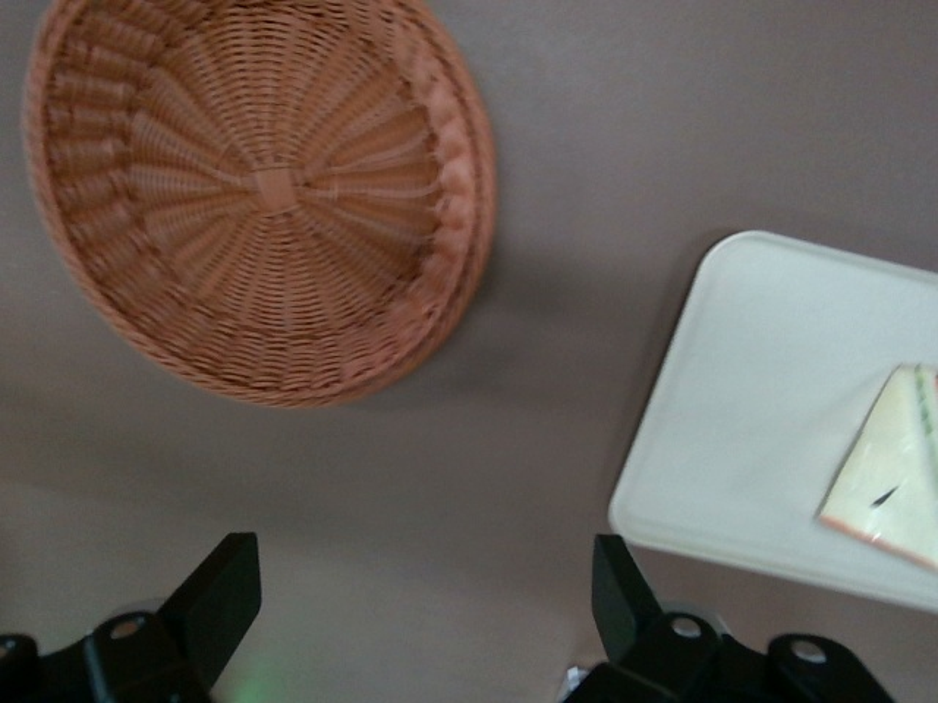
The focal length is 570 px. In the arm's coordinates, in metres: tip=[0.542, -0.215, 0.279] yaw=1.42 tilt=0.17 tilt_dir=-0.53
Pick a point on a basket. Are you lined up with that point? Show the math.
Basket: at (266, 192)
Where the gripper would land: (477, 311)
Error right in the picture ≈ -0.143 m
Error up in the picture ≈ 0.088 m
Picture right, in the arm's axes = (cos(yaw), sin(yaw)) = (cos(1.42), sin(1.42)) = (0.150, 0.989)
Picture up, in the arm's axes = (-sin(yaw), cos(yaw)) = (-0.989, 0.150)
Move = error right × picture right + error up × picture up = -0.143 × (0.150, 0.989) + 0.088 × (-0.989, 0.150) = (-0.108, -0.128) m
New position = tip + move = (0.542, -0.215) + (-0.108, -0.128) = (0.434, -0.343) m
Distance to move = √((-0.108)² + (-0.128)²) = 0.167 m
Lined up (within 0.02 m)? 0.167 ≥ 0.02, so no
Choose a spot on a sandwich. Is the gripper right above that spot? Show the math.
Sandwich: at (893, 475)
Where the gripper would land: (477, 311)
Error right in the picture ≈ 0.325 m
Error up in the picture ≈ -0.131 m
Picture right, in the arm's axes = (cos(yaw), sin(yaw)) = (cos(1.42), sin(1.42)) = (0.150, 0.989)
Picture up, in the arm's axes = (-sin(yaw), cos(yaw)) = (-0.989, 0.150)
Move = error right × picture right + error up × picture up = 0.325 × (0.150, 0.989) + (-0.131) × (-0.989, 0.150) = (0.178, 0.302) m
New position = tip + move = (0.542, -0.215) + (0.178, 0.302) = (0.720, 0.087) m
Distance to move = √(0.178² + 0.302²) = 0.351 m
Lined up (within 0.02 m)? 0.351 ≥ 0.02, so no
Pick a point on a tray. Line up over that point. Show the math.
Tray: at (762, 397)
Where the gripper would land: (477, 311)
Error right in the picture ≈ 0.217 m
Error up in the picture ≈ -0.067 m
Picture right, in the arm's axes = (cos(yaw), sin(yaw)) = (cos(1.42), sin(1.42)) = (0.150, 0.989)
Picture up, in the arm's axes = (-sin(yaw), cos(yaw)) = (-0.989, 0.150)
Move = error right × picture right + error up × picture up = 0.217 × (0.150, 0.989) + (-0.067) × (-0.989, 0.150) = (0.099, 0.205) m
New position = tip + move = (0.542, -0.215) + (0.099, 0.205) = (0.641, -0.010) m
Distance to move = √(0.099² + 0.205²) = 0.228 m
Lined up before moving (within 0.02 m)? 0.228 ≥ 0.02, so no
